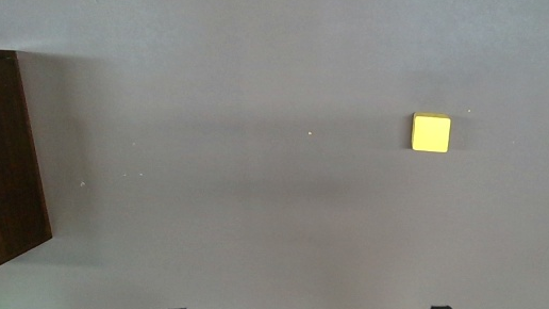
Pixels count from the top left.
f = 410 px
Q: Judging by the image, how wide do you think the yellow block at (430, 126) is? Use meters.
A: ~0.050m
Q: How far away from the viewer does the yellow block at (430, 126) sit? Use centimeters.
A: ~58.4cm
